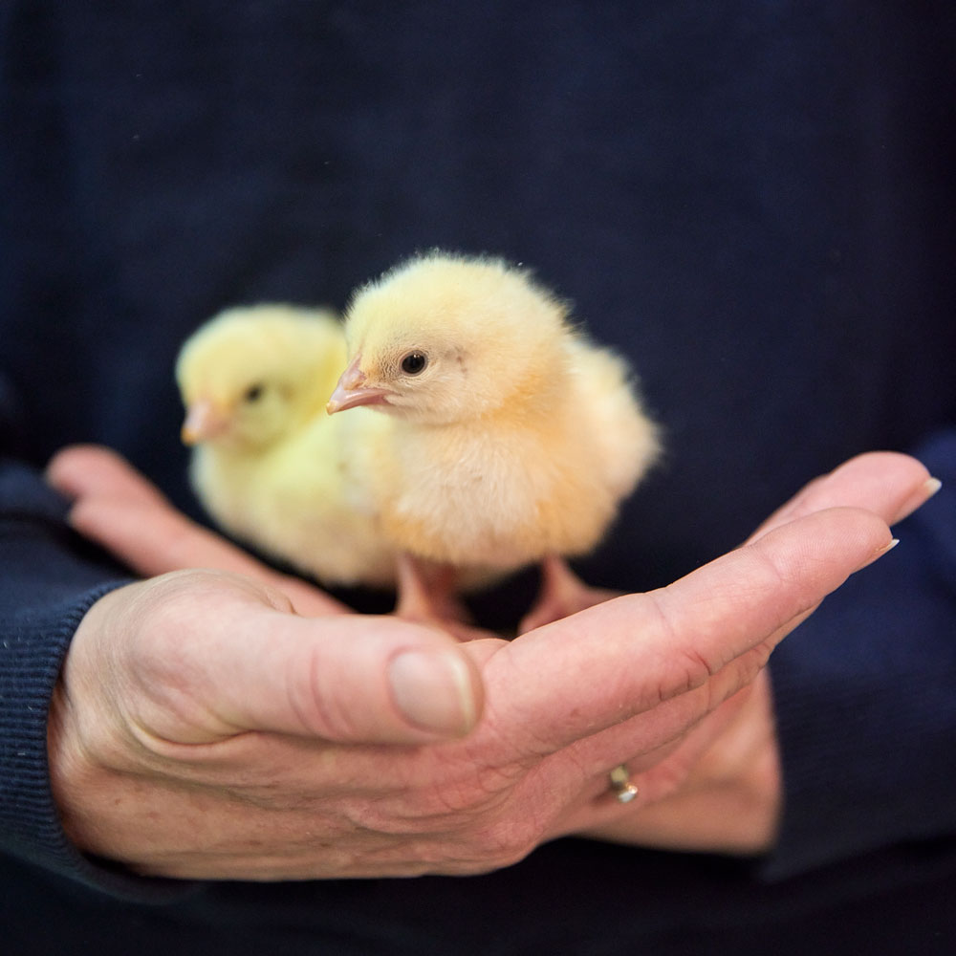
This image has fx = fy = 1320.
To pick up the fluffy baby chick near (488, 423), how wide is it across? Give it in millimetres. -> Around 54 mm across.
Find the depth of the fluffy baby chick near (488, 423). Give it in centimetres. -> Depth: 25.5 cm.
